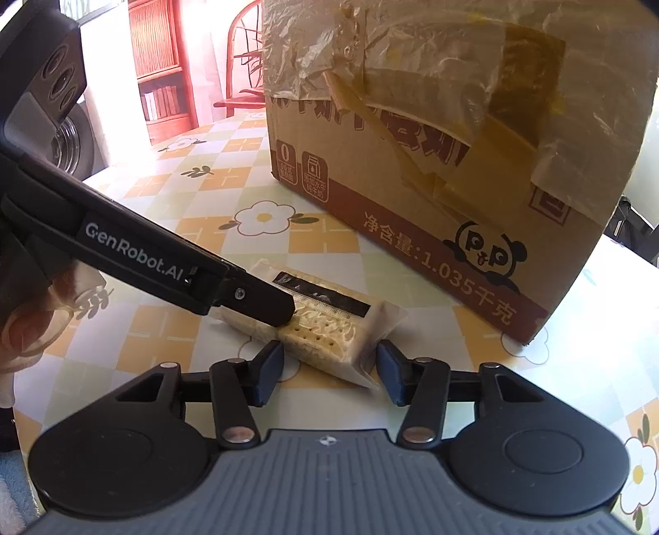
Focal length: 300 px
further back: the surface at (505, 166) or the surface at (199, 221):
The surface at (199, 221)
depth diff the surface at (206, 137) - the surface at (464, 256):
28 centimetres
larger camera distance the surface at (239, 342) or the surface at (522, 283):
The surface at (239, 342)
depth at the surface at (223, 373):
9 centimetres
